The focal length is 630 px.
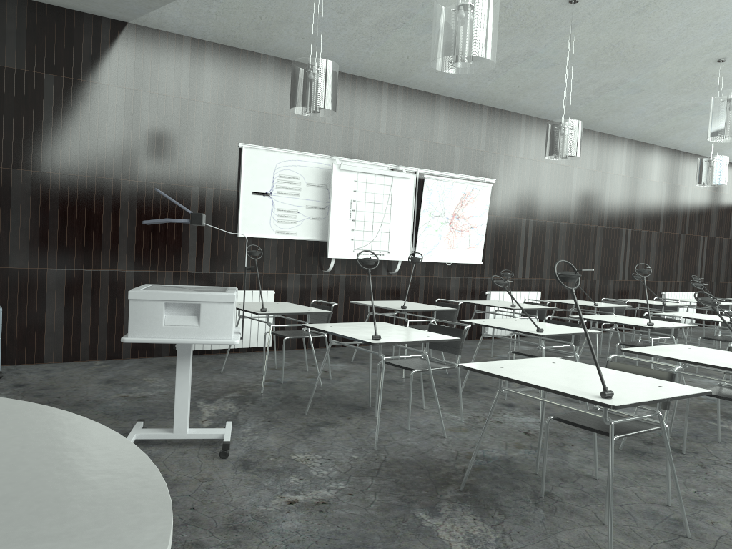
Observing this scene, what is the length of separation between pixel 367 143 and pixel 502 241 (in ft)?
8.59

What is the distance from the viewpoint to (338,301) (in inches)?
299

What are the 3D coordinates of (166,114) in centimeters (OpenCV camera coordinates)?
(-199, -160, 633)

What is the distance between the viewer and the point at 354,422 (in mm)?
4405

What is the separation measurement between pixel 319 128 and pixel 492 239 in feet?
10.1

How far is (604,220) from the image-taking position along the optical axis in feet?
33.9

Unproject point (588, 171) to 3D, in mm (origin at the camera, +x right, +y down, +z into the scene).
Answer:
(3527, -1636, 10040)

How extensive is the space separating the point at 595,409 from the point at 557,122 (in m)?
3.88

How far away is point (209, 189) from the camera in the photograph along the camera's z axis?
661 centimetres

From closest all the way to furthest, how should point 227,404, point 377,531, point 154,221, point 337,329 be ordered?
point 377,531, point 154,221, point 337,329, point 227,404

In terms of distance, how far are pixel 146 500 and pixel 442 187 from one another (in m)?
7.34

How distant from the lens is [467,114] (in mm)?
8563

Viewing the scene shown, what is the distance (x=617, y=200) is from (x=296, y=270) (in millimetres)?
6051

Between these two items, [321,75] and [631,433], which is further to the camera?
[321,75]

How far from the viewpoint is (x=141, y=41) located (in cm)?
619

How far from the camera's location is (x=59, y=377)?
5.34 metres

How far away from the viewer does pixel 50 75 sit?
18.8 feet

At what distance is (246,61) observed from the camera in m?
6.79

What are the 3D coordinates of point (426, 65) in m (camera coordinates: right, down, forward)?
(0.72, -2.48, 7.53)

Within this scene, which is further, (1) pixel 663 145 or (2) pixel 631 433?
(1) pixel 663 145

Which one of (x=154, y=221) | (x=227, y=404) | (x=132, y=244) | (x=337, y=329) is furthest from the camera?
(x=132, y=244)

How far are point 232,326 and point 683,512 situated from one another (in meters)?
2.36

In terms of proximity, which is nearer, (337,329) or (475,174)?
(337,329)
